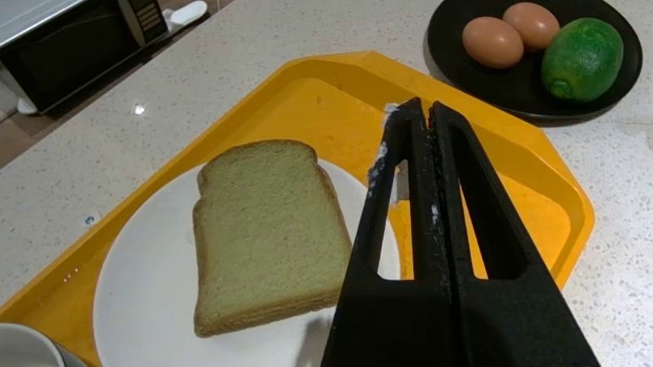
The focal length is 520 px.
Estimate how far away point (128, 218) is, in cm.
38.0
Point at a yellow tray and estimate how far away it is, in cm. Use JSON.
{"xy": [317, 103], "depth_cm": 46.5}
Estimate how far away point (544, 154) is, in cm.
40.0
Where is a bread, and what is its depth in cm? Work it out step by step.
Location: (270, 234)
Edge pixels: (196, 247), (341, 215)
Size in the image = sqrt((341 - 196)^2 + (247 - 215)^2) = 148 px
Physical size: about 10.1 cm
Depth = focal length * physical size / size in the image = 520 * 10.1 / 148 = 35.5 cm
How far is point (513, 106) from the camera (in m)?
0.45
